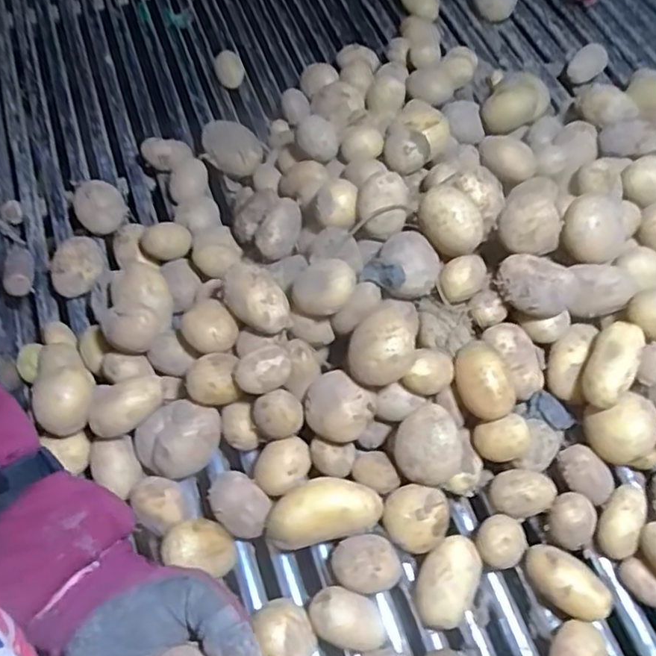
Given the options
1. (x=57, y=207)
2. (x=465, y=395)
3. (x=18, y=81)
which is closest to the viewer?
(x=465, y=395)

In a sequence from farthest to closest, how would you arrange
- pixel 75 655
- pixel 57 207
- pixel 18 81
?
pixel 18 81
pixel 57 207
pixel 75 655

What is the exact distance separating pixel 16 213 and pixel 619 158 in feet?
2.10

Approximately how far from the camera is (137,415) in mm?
481

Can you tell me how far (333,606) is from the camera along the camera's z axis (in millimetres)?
435

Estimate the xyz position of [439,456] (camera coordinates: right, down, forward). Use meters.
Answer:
(0.085, 0.098, 0.450)

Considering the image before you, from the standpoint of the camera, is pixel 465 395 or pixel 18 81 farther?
pixel 18 81

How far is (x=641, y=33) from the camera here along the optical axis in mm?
808

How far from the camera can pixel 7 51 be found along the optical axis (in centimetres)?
81.1

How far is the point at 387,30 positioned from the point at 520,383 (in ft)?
1.97

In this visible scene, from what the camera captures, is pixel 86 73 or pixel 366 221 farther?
pixel 86 73

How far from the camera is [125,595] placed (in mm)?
348

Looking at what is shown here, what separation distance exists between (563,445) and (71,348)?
44.4 cm

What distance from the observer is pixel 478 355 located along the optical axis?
18.64 inches

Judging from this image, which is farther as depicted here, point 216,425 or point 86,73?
point 86,73

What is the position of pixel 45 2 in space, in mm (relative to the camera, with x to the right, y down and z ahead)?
(-402, -463, 876)

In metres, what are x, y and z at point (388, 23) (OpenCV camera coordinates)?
(0.087, -0.434, 0.868)

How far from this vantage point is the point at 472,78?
2.468ft

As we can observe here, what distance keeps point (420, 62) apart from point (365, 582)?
1.950 feet

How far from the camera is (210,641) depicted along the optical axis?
1.046ft

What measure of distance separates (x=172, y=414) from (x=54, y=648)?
0.635 ft

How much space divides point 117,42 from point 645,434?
0.80 metres

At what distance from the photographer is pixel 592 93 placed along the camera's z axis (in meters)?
0.60
